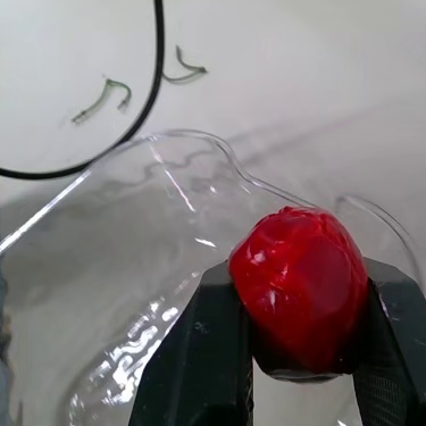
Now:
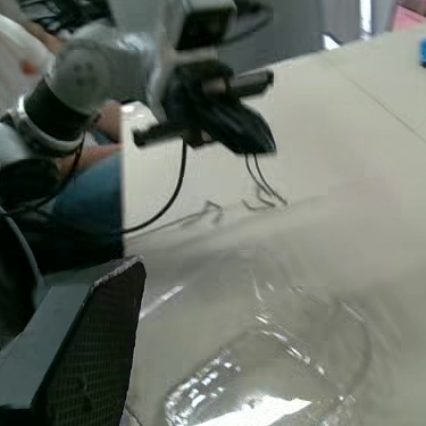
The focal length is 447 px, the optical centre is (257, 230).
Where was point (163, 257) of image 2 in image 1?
[49, 170]
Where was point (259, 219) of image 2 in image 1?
[184, 93]
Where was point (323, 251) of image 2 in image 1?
[285, 123]
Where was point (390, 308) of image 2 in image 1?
[403, 192]
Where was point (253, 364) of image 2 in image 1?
hidden
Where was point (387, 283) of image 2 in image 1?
[392, 154]
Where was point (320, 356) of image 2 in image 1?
hidden
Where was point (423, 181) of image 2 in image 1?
[416, 0]
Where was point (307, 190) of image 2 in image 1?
[249, 40]
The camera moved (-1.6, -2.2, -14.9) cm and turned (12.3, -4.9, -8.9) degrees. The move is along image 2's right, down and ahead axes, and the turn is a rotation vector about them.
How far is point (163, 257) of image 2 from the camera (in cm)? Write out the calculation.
Same point in image 1: (49, 170)
Lens distortion: small
Corrected for the turn = (49, 170) rotated by (-12.3, 4.9, 8.9) degrees = (100, 239)
Shift in x = 100 - 163 = -63 px
Pixels from centre = 100 - 257 = -157 px
Depth = (focal length * move right - pixels from centre * move ahead) / shift = (447 * (-1.6) - (-157) * (-14.9)) / (-63) = (-715.2 - 2339.3) / (-63) = -3054.5 / (-63) = 48.5 cm
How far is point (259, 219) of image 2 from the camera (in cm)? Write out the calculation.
Same point in image 1: (184, 93)
Lens distortion: small
Corrected for the turn = (184, 93) rotated by (-12.3, 4.9, 8.9) degrees = (239, 187)
Shift in y = 187 - 219 = -32 px
Pixels from centre = 187 - 230 = -43 px
Depth = (focal length * move down - pixels from centre * move ahead) / shift = (447 * (-2.2) - (-43) * (-14.9)) / (-32) = (-983.4 - 640.7) / (-32) = -1624.1 / (-32) = 50.8 cm
